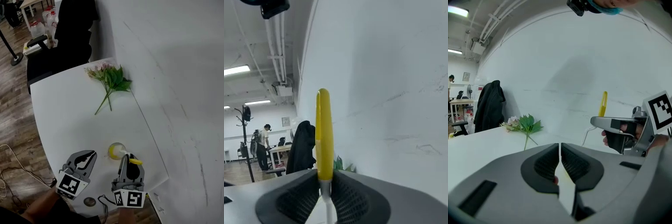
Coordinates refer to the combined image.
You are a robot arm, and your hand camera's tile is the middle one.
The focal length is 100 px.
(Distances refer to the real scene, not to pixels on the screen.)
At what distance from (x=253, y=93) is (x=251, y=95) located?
0.891 ft

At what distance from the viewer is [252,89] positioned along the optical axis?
4.034m

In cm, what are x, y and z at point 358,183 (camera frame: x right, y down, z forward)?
(1.9, 5.7, 7.1)

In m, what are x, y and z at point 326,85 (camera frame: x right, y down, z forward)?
(-0.069, -0.190, 0.733)

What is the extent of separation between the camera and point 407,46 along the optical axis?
195 mm

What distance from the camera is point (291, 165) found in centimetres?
70.9

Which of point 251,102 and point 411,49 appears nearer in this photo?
point 411,49

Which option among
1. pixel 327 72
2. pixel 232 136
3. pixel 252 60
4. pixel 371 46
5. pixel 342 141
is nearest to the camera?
pixel 371 46

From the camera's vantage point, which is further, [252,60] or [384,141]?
[252,60]

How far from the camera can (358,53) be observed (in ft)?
1.196

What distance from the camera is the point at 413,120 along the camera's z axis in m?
0.212

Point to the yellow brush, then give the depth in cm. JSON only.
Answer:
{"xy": [323, 127], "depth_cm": 9.4}

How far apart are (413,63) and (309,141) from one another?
0.769m

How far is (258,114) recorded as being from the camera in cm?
480.5

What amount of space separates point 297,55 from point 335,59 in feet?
8.006

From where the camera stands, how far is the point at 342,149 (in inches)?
23.15

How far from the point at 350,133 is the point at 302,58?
73.33 inches

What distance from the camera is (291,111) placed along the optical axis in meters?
5.509
